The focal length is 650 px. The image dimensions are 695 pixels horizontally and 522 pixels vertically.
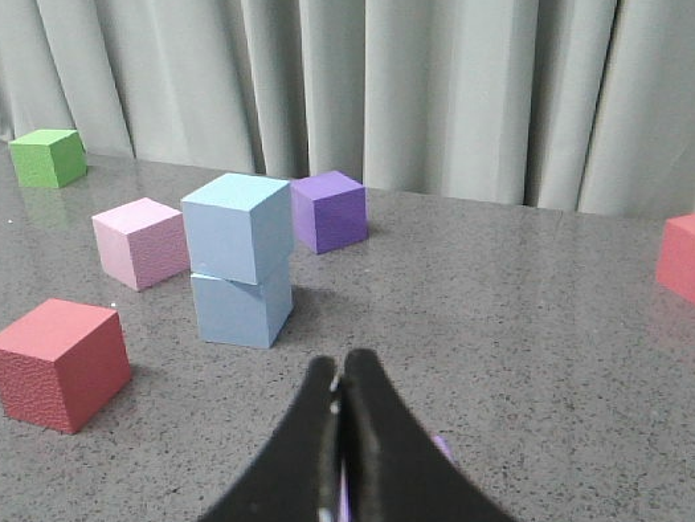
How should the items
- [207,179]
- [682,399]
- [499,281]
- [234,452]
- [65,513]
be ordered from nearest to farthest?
[65,513]
[234,452]
[682,399]
[499,281]
[207,179]

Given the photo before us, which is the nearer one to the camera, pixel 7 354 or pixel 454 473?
pixel 454 473

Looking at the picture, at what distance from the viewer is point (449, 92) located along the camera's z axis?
2.421ft

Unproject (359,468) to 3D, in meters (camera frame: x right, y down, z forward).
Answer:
(0.002, 0.027, 0.089)

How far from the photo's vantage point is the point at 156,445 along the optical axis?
1.407 feet

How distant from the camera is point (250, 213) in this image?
0.456m

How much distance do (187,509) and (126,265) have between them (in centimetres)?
27.8

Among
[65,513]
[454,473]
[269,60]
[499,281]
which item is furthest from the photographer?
[269,60]

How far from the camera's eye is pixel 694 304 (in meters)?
0.550

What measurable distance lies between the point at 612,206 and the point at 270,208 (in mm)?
413

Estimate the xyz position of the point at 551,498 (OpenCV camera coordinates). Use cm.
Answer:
(11.5, 13.4, 38.2)

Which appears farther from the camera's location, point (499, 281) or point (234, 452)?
point (499, 281)

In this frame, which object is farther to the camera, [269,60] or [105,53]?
[105,53]

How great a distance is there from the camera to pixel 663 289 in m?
0.573

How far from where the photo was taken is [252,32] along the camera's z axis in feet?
2.565

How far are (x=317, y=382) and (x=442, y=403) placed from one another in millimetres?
368

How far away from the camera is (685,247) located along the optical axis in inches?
21.49

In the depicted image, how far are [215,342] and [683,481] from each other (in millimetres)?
335

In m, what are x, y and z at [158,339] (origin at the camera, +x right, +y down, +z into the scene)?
(-0.154, 0.064, 0.535)

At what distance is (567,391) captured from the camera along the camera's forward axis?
461mm

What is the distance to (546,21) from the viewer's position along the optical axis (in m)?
0.673

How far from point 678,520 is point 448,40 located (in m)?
0.520

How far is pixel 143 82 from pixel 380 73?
14.13 inches
